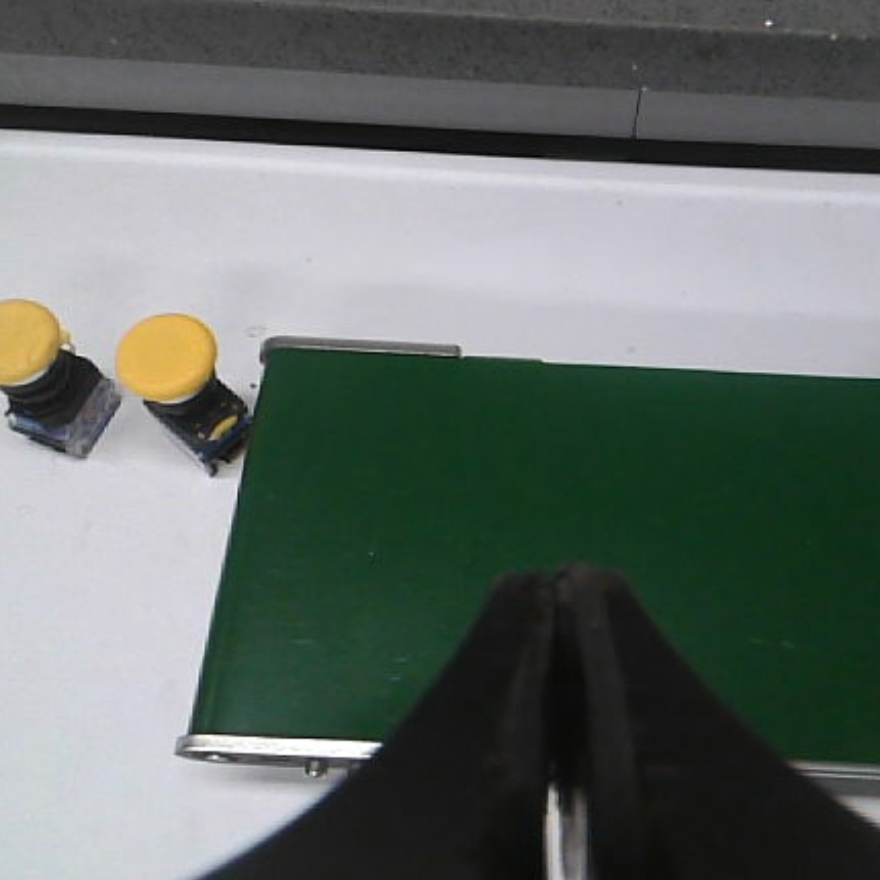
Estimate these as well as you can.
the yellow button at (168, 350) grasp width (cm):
3.6
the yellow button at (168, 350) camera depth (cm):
38.7
